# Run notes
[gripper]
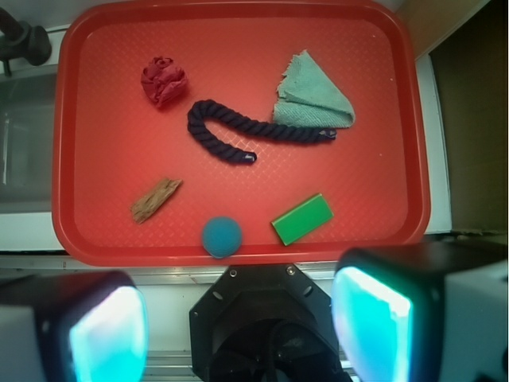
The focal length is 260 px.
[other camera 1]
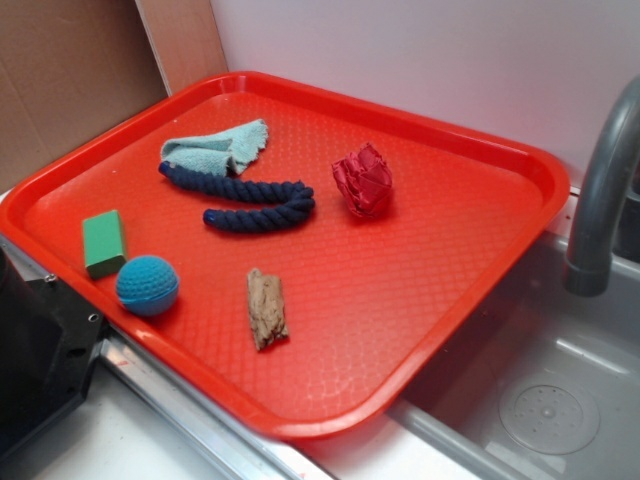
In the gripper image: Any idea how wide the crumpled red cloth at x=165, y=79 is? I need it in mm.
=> Around 40 millimetres
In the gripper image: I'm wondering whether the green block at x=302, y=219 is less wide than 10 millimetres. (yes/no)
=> No
